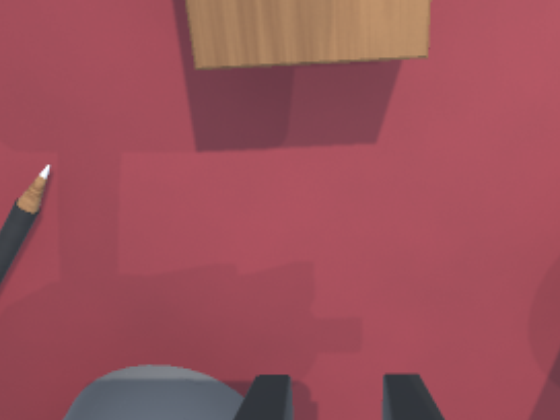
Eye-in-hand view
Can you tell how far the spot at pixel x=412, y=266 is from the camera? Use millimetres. 171
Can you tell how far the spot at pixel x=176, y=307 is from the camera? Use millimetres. 183
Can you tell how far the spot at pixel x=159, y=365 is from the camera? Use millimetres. 192
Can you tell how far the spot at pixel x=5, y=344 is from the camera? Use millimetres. 193
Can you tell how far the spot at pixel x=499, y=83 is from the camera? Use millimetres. 148
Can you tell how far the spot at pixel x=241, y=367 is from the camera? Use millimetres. 191
